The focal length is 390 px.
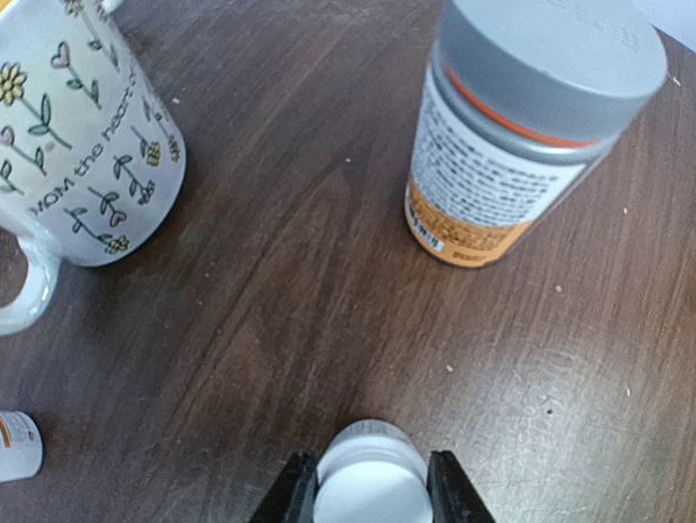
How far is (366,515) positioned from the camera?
0.08m

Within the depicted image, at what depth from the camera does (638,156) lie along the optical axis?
173mm

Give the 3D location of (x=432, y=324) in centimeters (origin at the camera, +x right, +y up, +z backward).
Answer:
(3.3, -2.5, -15.0)

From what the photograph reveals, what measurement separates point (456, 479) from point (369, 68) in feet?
0.63

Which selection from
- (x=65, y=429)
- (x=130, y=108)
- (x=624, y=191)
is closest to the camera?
(x=130, y=108)

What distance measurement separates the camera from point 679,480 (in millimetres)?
119

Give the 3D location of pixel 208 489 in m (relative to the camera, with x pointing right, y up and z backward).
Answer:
(-0.057, -0.090, -0.132)

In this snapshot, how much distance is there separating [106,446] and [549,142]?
0.635 ft

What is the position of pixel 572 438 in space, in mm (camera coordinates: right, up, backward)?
(92, -73, -132)

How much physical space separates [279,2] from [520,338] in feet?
0.79

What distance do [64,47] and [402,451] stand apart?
0.475ft

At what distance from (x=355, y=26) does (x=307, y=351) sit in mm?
183

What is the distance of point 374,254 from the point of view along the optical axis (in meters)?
0.16

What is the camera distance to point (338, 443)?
103 mm

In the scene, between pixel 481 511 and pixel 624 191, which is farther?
pixel 624 191

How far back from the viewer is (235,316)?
0.15m

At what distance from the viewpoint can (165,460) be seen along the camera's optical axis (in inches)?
5.35

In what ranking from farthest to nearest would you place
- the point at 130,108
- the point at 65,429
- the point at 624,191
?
the point at 624,191 > the point at 65,429 > the point at 130,108

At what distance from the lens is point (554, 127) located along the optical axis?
0.07 metres

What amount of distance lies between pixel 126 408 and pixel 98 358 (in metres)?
0.03

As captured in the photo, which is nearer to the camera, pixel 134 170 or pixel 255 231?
pixel 134 170

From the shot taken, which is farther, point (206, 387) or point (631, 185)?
point (631, 185)

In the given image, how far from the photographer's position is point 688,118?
0.18 m
